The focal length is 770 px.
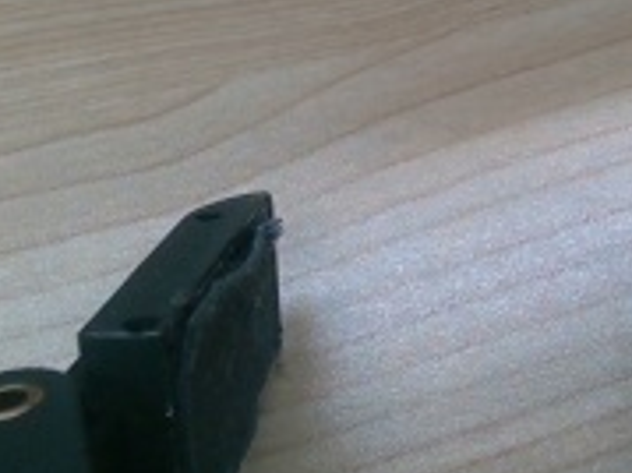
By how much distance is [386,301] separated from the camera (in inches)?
4.37

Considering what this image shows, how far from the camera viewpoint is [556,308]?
0.350ft

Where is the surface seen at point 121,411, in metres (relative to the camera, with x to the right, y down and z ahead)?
(-0.016, 0.015, 0.070)

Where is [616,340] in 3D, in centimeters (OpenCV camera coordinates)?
(4.2, 1.5, 10.3)

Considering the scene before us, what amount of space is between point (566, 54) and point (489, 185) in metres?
0.030

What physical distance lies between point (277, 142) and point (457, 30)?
0.038 m

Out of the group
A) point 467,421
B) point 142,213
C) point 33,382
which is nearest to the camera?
point 33,382

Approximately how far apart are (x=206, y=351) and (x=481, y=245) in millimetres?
53

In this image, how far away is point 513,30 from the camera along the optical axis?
131 mm

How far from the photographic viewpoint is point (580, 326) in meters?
0.105

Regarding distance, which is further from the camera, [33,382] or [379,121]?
[379,121]

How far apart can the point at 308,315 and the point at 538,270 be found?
0.034 m

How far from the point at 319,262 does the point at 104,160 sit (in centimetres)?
4.0

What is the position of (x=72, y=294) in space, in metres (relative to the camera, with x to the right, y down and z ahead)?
(-0.035, 0.008, 0.118)

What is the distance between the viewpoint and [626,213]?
4.41 inches

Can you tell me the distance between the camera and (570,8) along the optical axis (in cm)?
13.2

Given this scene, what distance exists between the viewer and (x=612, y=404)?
99 millimetres

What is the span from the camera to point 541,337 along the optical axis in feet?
0.345

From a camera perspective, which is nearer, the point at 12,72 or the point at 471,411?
the point at 471,411

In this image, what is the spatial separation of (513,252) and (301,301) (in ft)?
0.105

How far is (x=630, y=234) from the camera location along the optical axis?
0.362 ft

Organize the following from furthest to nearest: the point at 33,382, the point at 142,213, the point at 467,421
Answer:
the point at 142,213 > the point at 467,421 > the point at 33,382

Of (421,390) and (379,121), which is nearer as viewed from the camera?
(421,390)
